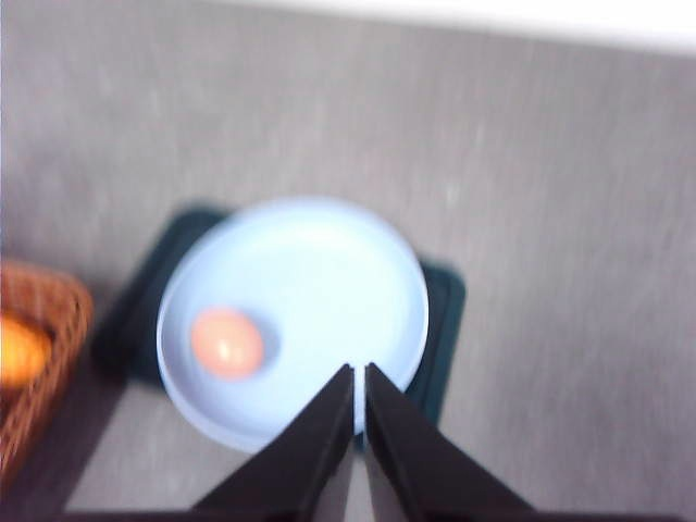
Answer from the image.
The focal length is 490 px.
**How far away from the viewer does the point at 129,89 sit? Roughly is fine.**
574 mm

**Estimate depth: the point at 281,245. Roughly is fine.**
420 mm

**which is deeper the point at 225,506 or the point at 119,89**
the point at 119,89

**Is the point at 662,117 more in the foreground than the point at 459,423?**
no

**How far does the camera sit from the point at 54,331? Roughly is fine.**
358 mm

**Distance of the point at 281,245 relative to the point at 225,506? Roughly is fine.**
360 mm

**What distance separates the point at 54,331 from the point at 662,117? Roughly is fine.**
611 mm

